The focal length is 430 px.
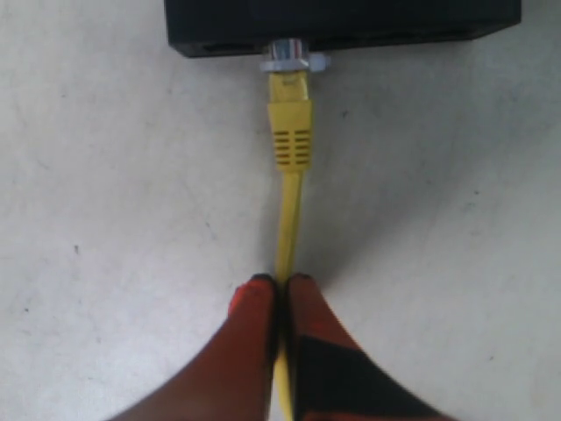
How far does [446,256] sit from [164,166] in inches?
3.48

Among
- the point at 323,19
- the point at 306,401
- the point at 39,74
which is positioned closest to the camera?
the point at 306,401

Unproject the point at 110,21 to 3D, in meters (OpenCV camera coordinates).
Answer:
(-0.046, -0.046, 0.119)

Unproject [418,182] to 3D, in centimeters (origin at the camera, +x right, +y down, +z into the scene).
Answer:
(4.1, -0.2, 12.8)

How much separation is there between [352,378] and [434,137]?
0.08 m

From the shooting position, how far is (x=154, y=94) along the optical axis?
12.2cm

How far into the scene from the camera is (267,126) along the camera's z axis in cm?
12.4

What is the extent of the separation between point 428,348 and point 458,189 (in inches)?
2.00

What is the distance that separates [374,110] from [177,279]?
0.08 metres

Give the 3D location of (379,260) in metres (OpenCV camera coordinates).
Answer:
(0.031, 0.021, 0.131)

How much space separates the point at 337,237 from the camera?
0.425 feet

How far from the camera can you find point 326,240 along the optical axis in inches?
5.10

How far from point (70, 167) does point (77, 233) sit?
20 millimetres

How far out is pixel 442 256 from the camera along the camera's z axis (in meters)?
0.13

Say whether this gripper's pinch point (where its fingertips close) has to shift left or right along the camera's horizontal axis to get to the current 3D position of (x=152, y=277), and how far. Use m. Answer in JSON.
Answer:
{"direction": "left", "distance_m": 0.040}

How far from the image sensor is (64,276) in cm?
13.0

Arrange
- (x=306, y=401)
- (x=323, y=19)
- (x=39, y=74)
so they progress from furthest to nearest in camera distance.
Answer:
(x=39, y=74), (x=323, y=19), (x=306, y=401)

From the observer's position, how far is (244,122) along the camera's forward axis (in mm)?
124

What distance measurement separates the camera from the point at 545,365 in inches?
5.44

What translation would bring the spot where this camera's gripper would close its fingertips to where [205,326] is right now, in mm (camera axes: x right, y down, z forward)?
(-24, 10, 13)

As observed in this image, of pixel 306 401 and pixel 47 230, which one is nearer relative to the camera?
pixel 306 401

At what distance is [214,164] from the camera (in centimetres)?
12.5

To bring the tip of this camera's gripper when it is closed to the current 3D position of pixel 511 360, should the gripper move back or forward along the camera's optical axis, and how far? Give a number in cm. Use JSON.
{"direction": "forward", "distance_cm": 1.8}

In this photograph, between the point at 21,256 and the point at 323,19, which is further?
the point at 21,256

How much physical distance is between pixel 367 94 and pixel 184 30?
5.3 centimetres

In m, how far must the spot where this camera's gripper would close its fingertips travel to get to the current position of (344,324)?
0.03

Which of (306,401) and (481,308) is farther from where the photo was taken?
(481,308)
